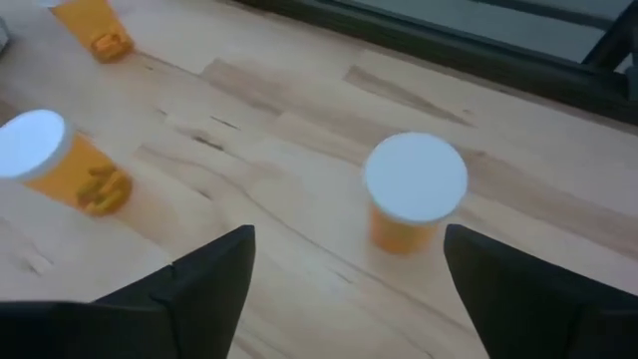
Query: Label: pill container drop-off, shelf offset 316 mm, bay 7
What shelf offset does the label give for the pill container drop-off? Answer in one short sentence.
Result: The shelf offset is 316 mm.
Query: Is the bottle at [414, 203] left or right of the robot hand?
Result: right
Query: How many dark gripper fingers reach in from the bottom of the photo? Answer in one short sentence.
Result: Two dark gripper fingers reach in from the bottom.
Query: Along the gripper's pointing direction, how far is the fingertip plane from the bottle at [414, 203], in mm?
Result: around 31 millimetres
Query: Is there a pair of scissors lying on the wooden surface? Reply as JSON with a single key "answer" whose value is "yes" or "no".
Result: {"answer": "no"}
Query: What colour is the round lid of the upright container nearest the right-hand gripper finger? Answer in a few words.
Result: White
